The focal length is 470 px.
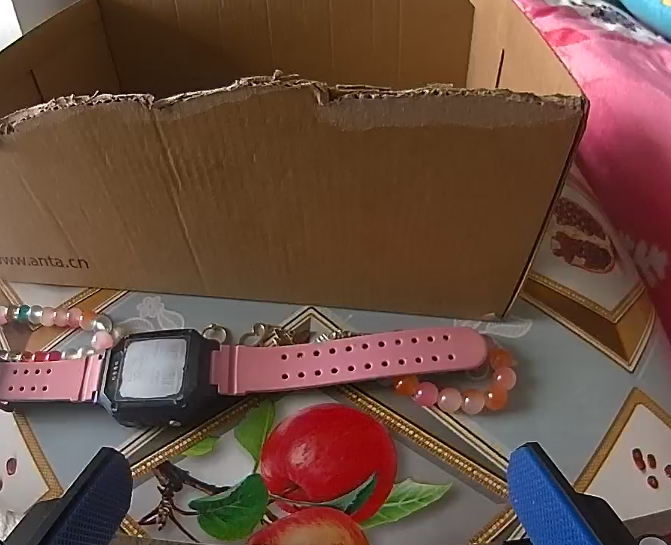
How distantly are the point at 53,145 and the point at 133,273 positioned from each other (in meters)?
0.078

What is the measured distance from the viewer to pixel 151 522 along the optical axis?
145 millimetres

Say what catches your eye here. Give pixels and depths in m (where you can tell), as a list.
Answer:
- multicoloured bead bracelet [38, 319]
- orange bead bracelet [456, 398]
- pink-strapped digital watch [158, 368]: 0.174 m
- torn cardboard box [249, 206]: 0.171 m

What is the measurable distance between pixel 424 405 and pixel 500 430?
0.033m

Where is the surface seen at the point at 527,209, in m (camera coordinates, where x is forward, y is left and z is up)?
(0.153, -0.068, 0.024)

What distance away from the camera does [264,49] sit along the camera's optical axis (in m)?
0.343

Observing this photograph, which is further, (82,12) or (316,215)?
(82,12)

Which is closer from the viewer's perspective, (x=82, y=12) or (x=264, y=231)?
(x=264, y=231)

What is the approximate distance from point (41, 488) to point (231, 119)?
166mm

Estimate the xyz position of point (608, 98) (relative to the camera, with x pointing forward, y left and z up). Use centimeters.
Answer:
(33.1, -23.4, 15.7)

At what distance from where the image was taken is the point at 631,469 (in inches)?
5.98

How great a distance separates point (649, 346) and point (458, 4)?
0.263 m

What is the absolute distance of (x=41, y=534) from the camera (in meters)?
0.062

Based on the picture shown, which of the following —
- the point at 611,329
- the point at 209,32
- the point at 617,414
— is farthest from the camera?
the point at 209,32

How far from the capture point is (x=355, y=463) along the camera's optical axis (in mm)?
162

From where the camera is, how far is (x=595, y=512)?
71 millimetres

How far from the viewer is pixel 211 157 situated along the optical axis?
0.506 ft

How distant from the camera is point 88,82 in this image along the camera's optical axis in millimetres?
318
